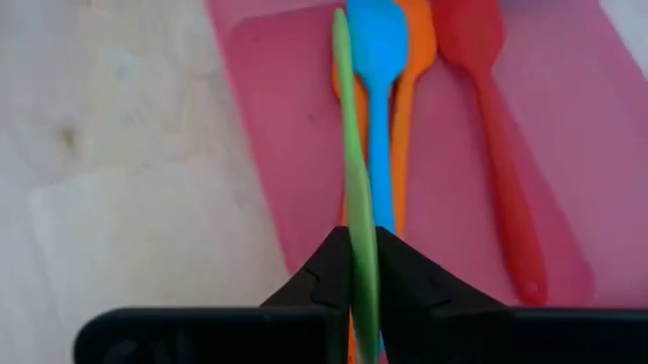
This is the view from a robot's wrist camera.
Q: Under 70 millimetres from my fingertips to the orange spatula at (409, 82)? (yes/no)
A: no
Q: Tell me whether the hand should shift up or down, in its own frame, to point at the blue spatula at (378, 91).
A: up
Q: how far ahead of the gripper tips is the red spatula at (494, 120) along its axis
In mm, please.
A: 117
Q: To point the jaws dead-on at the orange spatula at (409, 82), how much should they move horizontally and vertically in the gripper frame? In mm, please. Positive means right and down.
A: [41, -43]
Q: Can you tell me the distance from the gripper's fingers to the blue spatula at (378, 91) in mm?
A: 109
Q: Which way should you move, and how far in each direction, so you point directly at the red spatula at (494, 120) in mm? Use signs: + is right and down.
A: [99, -19]
